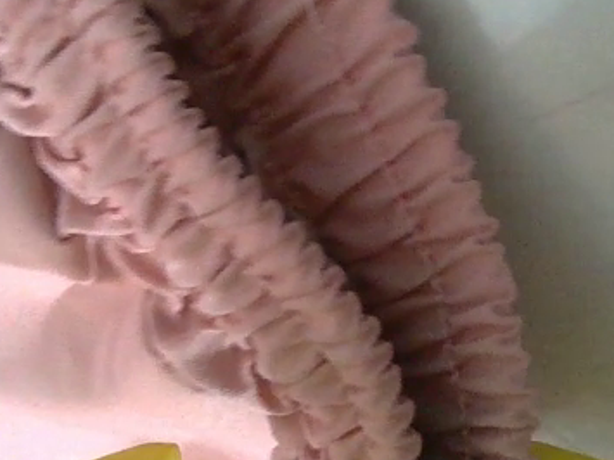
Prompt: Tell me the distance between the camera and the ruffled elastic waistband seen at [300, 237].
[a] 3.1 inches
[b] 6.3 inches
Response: a

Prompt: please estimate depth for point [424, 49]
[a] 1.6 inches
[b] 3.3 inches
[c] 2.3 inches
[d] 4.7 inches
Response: b

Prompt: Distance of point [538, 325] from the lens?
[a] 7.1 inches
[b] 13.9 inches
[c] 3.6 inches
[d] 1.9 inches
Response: c

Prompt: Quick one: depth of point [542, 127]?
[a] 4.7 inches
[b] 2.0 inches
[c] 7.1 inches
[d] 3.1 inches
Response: d

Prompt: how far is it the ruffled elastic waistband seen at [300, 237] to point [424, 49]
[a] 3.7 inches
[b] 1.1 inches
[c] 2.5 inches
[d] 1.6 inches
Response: b

